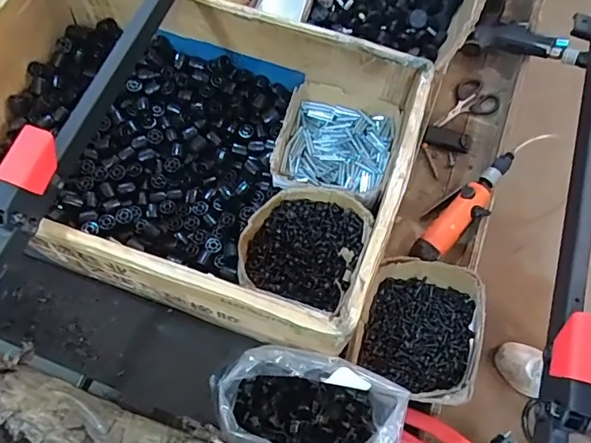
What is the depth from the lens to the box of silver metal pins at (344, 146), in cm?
67.7
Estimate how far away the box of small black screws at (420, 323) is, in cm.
59.4
